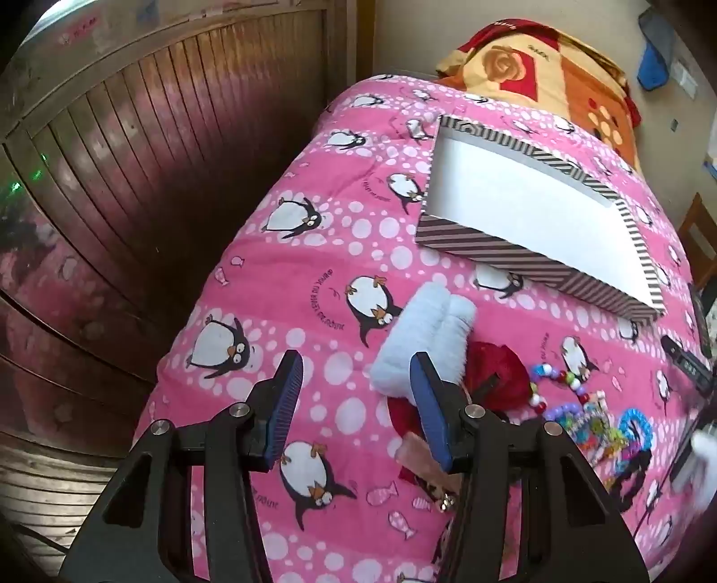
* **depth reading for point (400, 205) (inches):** 8.8
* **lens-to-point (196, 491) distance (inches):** 4.7
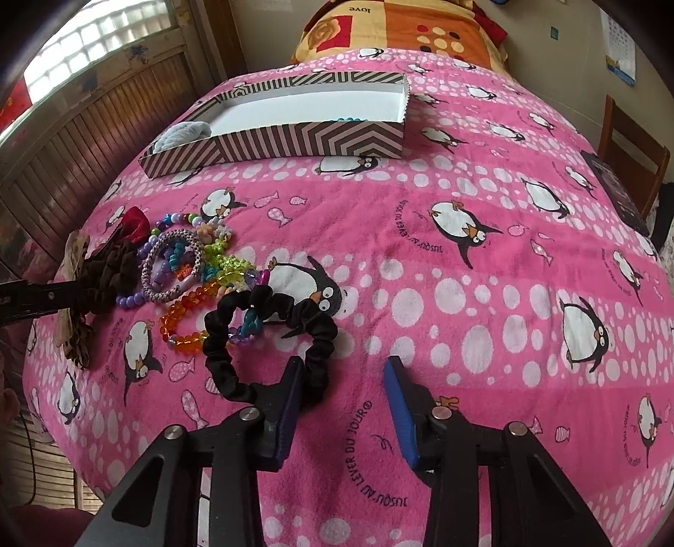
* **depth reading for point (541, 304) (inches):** 4.8
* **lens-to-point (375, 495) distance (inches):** 3.5
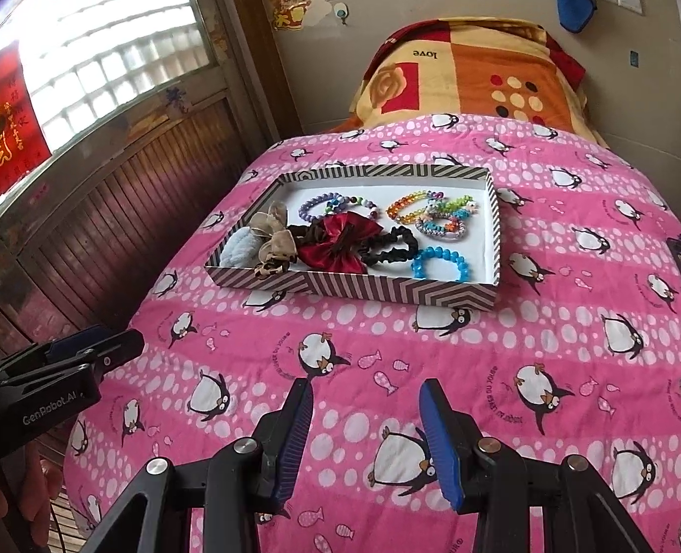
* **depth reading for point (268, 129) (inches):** 32.7
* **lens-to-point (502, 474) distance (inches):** 2.2
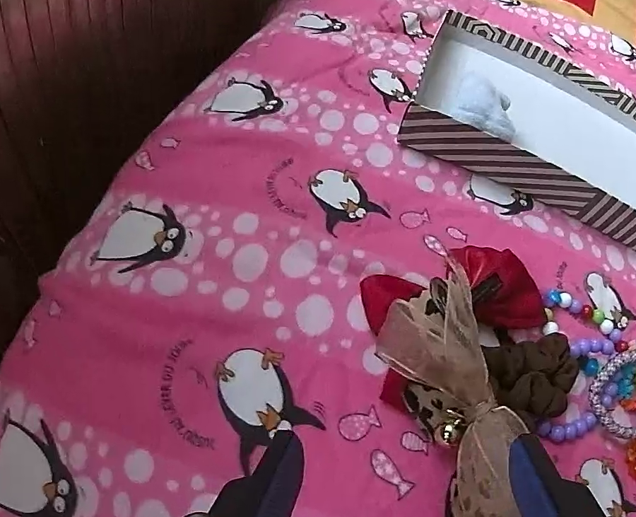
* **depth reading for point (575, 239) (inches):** 10.9
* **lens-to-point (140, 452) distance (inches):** 6.4
